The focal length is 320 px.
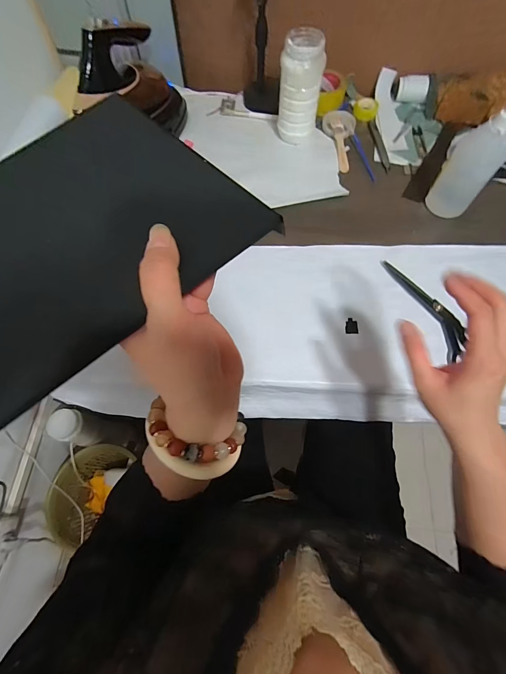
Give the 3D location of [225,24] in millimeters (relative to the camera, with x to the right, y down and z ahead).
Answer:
(-60, -682, 693)

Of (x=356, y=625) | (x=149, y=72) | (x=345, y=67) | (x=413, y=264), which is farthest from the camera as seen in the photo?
(x=345, y=67)

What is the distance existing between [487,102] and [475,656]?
0.931 meters

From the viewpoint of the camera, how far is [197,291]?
240mm

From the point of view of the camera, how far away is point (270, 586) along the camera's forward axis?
228 millimetres

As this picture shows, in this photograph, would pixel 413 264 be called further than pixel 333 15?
No

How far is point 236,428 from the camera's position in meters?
0.259

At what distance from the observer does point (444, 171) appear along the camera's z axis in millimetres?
562

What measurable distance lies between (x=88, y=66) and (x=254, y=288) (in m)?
0.450

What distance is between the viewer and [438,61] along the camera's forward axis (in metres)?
0.687

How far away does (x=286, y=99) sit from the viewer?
2.002 ft

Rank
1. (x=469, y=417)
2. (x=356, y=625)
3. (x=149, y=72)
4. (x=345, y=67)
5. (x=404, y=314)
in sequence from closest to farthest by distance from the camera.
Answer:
1. (x=356, y=625)
2. (x=469, y=417)
3. (x=404, y=314)
4. (x=149, y=72)
5. (x=345, y=67)

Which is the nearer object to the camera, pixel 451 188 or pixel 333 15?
pixel 451 188

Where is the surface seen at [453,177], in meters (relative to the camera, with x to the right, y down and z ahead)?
(0.346, -0.276, 0.549)

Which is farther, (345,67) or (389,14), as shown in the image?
(345,67)

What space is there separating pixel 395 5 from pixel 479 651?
98.2cm

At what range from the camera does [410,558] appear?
27.8cm

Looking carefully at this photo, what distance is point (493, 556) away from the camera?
0.312 m

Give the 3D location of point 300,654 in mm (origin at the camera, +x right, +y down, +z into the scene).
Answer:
(28, 185, 185)

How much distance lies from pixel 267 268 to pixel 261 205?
0.355 metres

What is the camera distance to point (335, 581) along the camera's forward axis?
0.245 m

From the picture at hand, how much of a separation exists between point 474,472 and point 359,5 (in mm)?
873

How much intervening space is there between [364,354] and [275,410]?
0.564 ft
